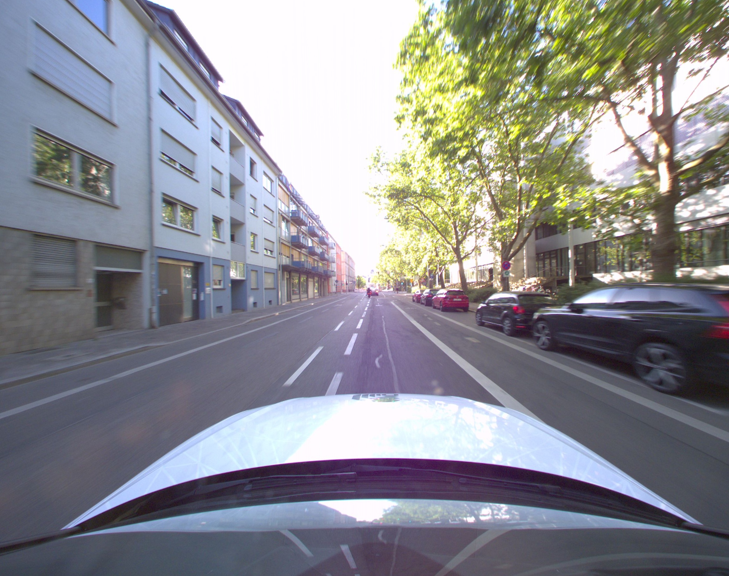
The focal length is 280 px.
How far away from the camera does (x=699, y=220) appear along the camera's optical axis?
1795cm

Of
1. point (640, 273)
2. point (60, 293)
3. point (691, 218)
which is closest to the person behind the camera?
point (60, 293)

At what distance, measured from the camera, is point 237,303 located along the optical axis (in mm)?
20310

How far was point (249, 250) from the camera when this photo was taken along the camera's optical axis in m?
20.8

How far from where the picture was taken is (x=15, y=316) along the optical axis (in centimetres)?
741

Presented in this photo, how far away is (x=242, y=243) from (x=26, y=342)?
1347 cm

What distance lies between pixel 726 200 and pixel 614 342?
21.6 metres

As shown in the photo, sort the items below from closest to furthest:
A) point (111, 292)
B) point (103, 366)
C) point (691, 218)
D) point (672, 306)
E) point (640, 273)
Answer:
point (672, 306)
point (103, 366)
point (640, 273)
point (111, 292)
point (691, 218)

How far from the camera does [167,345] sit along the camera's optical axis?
9.35 m

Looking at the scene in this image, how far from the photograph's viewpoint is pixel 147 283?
11.6 m

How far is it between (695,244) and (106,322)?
33.3 metres

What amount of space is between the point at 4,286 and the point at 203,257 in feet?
27.0

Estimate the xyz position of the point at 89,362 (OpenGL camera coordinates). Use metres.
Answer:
(-6.43, -1.73, -6.82)

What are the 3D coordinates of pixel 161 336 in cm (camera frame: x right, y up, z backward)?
(-737, -172, -1052)

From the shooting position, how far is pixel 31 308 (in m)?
7.74

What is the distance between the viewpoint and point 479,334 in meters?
9.22

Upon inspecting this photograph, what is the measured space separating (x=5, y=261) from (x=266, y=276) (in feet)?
56.0

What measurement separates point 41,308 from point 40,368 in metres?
3.02

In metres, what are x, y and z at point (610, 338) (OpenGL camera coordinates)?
(4.45, -0.90, -5.01)

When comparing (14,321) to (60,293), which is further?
(60,293)

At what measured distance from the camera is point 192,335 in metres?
11.0

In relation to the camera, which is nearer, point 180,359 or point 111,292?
point 180,359

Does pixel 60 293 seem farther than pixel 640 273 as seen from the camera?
No
